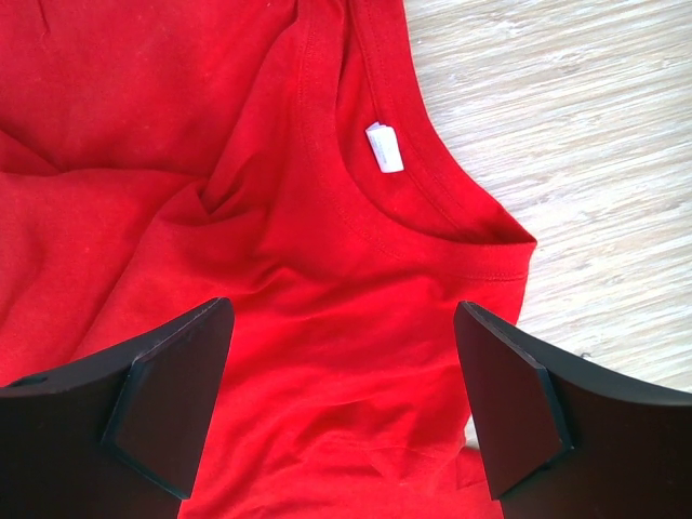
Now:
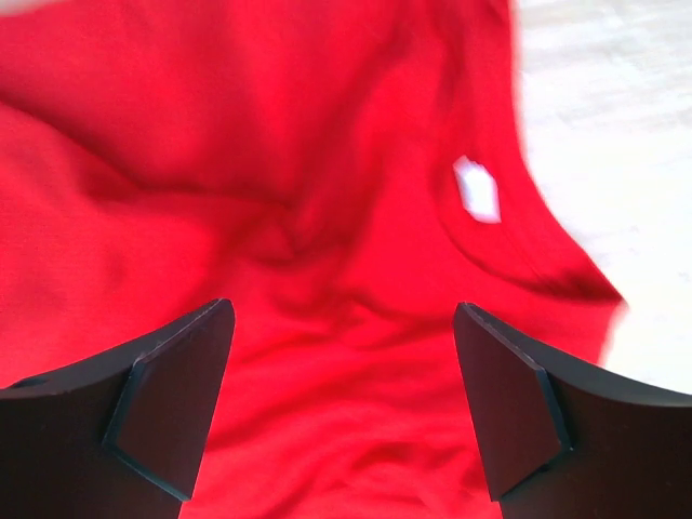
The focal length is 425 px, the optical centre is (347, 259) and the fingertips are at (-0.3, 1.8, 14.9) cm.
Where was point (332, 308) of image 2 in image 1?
[256, 272]
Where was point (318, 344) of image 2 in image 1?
[248, 310]
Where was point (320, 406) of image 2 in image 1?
[258, 374]
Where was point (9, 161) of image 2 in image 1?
out of view
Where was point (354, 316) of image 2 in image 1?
[279, 278]
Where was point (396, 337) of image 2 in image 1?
[325, 298]
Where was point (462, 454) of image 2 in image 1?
[407, 415]
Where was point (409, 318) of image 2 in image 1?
[334, 277]
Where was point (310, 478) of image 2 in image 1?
[259, 455]
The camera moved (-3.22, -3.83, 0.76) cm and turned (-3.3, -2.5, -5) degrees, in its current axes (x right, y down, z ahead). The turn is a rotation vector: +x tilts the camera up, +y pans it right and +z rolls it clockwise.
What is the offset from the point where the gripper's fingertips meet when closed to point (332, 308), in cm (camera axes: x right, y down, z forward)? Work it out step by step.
Same point in image 1: (256, 272)
Lens distortion: small
With the camera's turn undone = (256, 272) rotated by (3.3, 2.5, 5) degrees = (275, 240)
Disparity in y = 240 - 308 = -68 px
Pixels from centre = 240 - 259 = -19 px
Depth = (focal length × move down - pixels from centre × move ahead) / disparity = (425 × (-3.83) - (-19) × 0.76) / (-68) = (-1627.75 - (-14.44)) / (-68) = -1613.31 / (-68) = 23.7 cm
Right of the camera = (x - centre x) × depth / focal length = (332 - 347) × 23.7 / 425 = -0.8 cm
Down from the camera = (y - centre y) × depth / focal length = (308 - 259) × 23.7 / 425 = 2.7 cm
Offset = (right, down, depth) - fingertips = (-0.8, 2.7, 23.7) - (-0.3, 1.8, 14.9) = (-0.5, 0.9, 8.8) cm
Would the fingertips close on that exact spot? no
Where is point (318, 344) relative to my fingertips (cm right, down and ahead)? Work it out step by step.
Same point in image 1: (248, 310)
Lens distortion: small
With the camera's turn undone = (248, 310) rotated by (3.3, 2.5, 5) degrees = (265, 277)
Disparity in y = 277 - 344 = -67 px
Pixels from centre = 277 - 259 = 18 px
Depth = (focal length × move down - pixels from centre × move ahead) / disparity = (425 × (-3.83) - 18 × 0.76) / (-67) = (-1627.75 - 13.68) / (-67) = -1641.43 / (-67) = 24.5 cm
Right of the camera = (x - centre x) × depth / focal length = (318 - 347) × 24.5 / 425 = -1.7 cm
Down from the camera = (y - centre y) × depth / focal length = (344 - 259) × 24.5 / 425 = 4.9 cm
Offset = (right, down, depth) - fingertips = (-1.7, 4.9, 24.5) - (-0.3, 1.8, 14.9) = (-1.4, 3.1, 9.6) cm
Would the fingertips close on that exact spot? no
